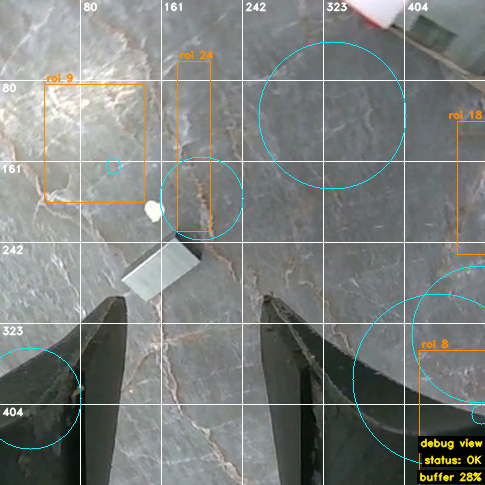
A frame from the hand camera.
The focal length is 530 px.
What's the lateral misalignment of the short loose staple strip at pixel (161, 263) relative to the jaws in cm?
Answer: Left: 1.0 cm.
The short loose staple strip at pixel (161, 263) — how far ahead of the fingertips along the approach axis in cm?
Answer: 2.8 cm.
